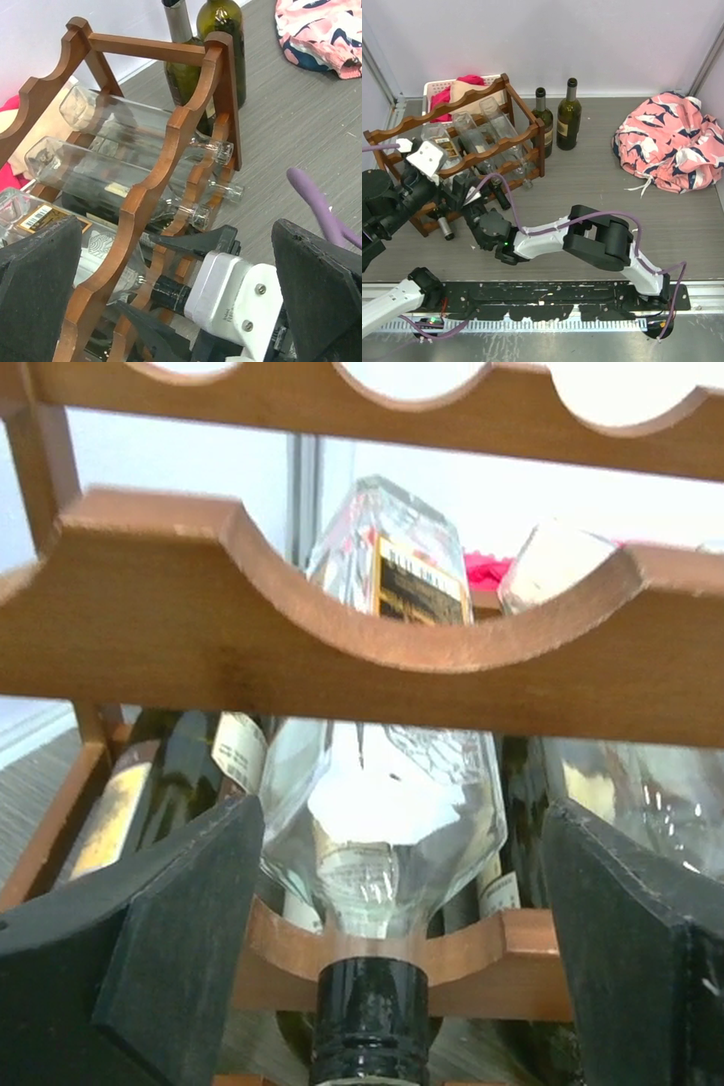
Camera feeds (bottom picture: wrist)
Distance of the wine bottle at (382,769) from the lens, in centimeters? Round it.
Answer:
About 20 cm.
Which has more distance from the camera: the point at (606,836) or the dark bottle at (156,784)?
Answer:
The dark bottle at (156,784), I'd say.
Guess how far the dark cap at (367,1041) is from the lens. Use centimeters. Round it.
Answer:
15 cm from the camera.
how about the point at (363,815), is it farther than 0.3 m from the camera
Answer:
No.
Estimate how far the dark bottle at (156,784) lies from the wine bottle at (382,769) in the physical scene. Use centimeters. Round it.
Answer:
roughly 16 cm
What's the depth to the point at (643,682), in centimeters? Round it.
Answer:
Somewhere near 12 cm.
